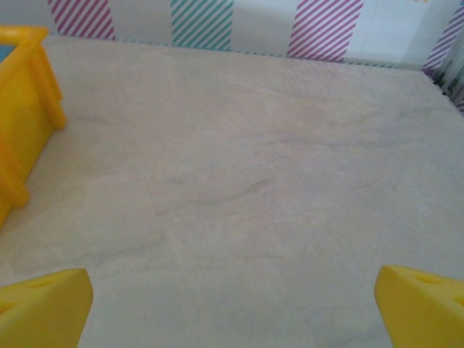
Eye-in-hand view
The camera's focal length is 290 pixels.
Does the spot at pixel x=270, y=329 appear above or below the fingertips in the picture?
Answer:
The spot at pixel x=270, y=329 appears below the fingertips in the picture.
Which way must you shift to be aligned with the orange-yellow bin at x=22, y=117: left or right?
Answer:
Left, I think.
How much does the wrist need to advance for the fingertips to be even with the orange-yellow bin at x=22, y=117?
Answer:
It's 5.4 inches.
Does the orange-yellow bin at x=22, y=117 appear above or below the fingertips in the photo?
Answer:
In the photo, the orange-yellow bin at x=22, y=117 is above the fingertips.
